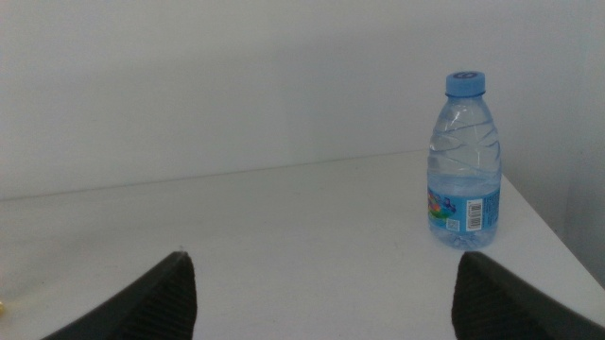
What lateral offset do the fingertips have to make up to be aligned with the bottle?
About 5.4 in right.
